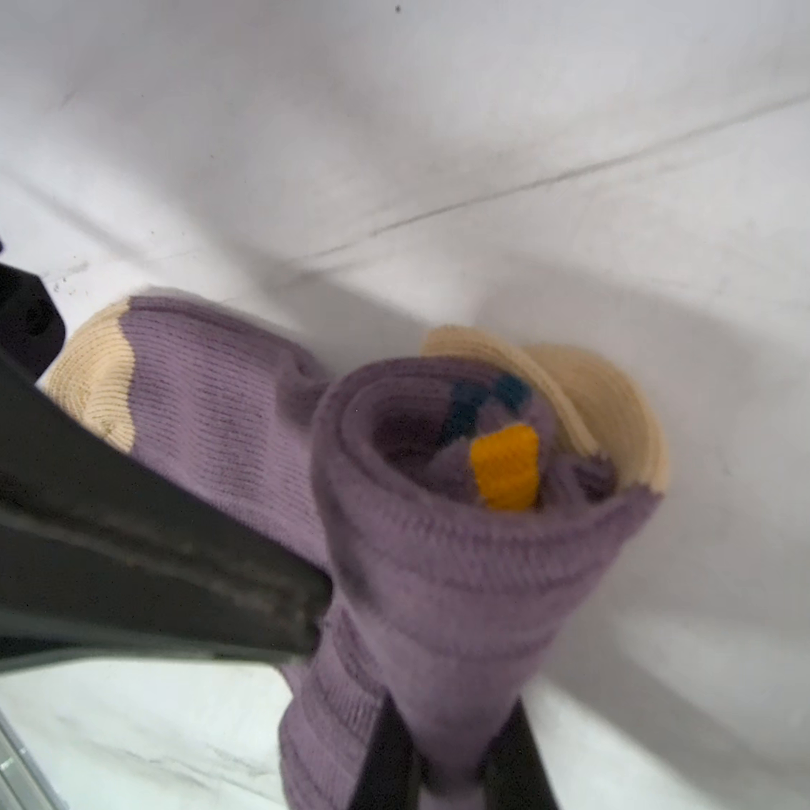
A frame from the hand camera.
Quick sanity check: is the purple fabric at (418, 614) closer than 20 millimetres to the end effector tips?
no
